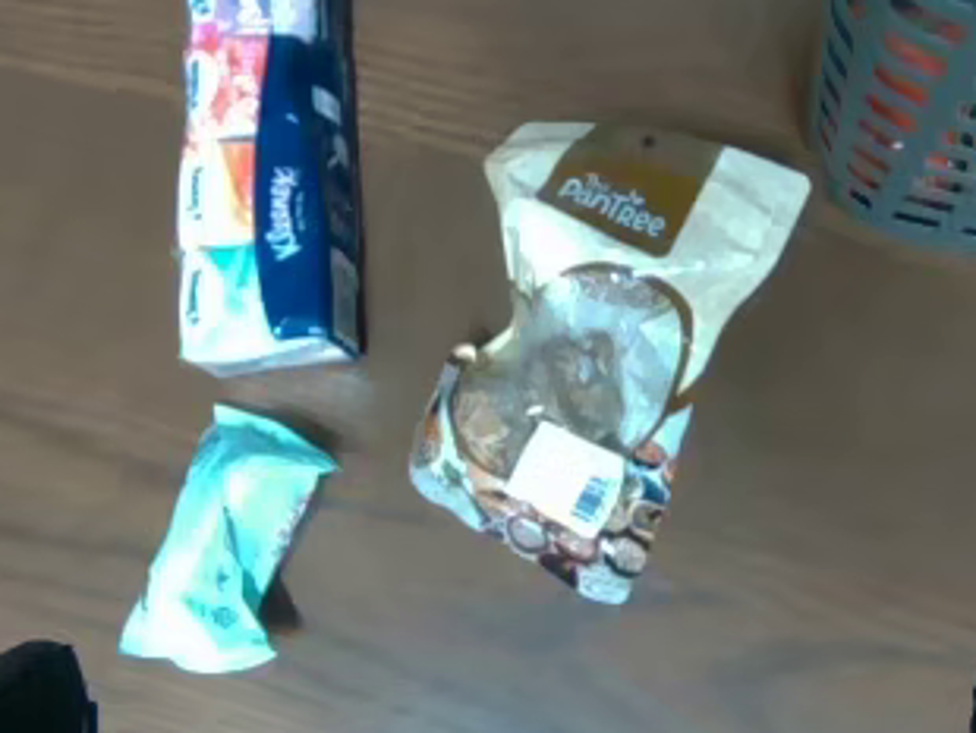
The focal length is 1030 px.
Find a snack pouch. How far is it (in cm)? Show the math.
Pixel: (650, 215)
Edge pixels: (491, 534), (665, 137)
Apparent size = sqrt((665 - 491)^2 + (534 - 137)^2) = 433 px
Real size ≈ 20.4 cm
Depth = focal length * real size / apparent size = 1030 * 20.4 / 433 = 48.5 cm
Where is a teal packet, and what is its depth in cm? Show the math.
Pixel: (256, 467)
Edge pixels: (189, 668), (270, 424)
Apparent size = sqrt((270 - 189)^2 + (668 - 424)^2) = 257 px
Real size ≈ 11.5 cm
Depth = focal length * real size / apparent size = 1030 * 11.5 / 257 = 46.1 cm
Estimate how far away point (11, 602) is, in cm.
50.1
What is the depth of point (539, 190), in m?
0.482
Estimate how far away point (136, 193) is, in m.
0.556
